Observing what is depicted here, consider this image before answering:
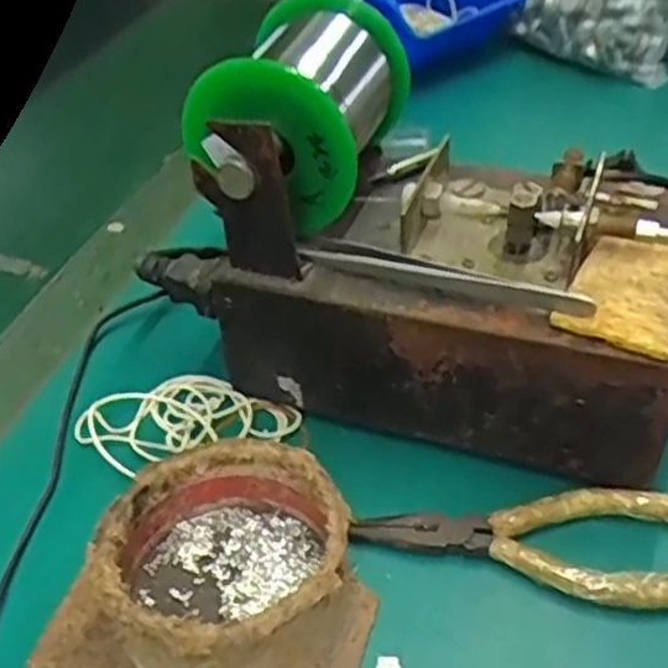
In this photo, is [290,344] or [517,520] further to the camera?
[290,344]

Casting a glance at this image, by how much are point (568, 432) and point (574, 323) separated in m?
0.047

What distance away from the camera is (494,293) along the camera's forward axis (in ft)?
0.993

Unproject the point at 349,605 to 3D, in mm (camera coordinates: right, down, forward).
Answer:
(6, 96, 287)

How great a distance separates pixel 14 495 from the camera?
0.335 m

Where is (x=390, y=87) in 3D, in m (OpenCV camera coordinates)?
(0.024, -0.104, 0.363)

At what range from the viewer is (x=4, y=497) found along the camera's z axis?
0.335 metres

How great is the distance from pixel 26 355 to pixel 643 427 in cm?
28.6

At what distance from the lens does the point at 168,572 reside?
0.988 feet

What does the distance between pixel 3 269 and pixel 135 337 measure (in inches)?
4.13

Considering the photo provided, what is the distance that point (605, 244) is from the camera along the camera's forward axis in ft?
1.042

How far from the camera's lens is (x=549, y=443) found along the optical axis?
1.048ft

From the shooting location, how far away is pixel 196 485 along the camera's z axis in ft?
1.017

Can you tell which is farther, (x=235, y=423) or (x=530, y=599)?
(x=235, y=423)

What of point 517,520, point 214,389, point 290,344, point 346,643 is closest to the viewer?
point 346,643

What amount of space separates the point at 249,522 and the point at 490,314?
120 mm

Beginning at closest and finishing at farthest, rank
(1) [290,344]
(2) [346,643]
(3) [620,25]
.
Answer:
(2) [346,643] < (1) [290,344] < (3) [620,25]

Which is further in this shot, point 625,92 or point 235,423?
point 625,92

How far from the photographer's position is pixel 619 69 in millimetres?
604

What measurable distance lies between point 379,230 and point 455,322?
0.071m

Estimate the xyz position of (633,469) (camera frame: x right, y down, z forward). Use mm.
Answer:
(113, 51, 314)

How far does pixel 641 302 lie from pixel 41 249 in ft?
1.089

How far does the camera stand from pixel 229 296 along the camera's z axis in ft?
1.095
